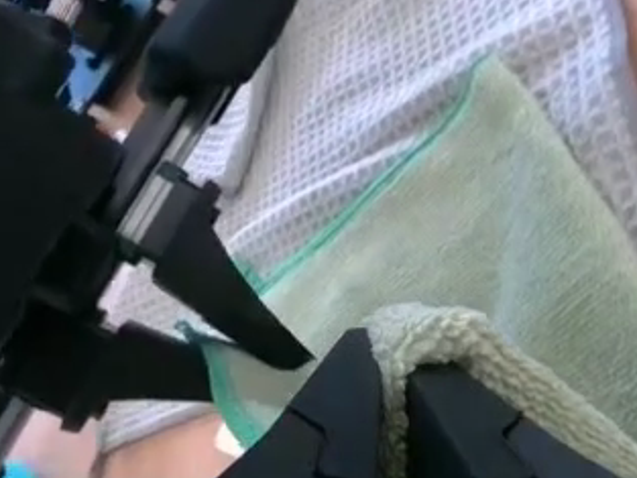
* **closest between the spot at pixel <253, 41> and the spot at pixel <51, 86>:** The spot at pixel <51, 86>.
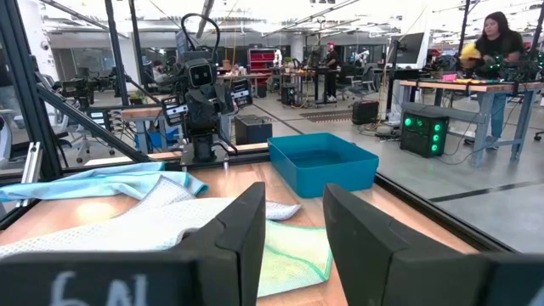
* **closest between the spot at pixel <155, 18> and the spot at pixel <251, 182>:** The spot at pixel <251, 182>.
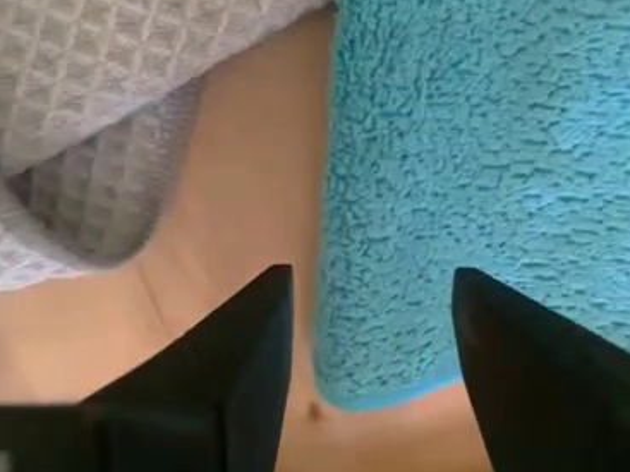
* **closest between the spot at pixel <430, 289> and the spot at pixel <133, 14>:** The spot at pixel <133, 14>.
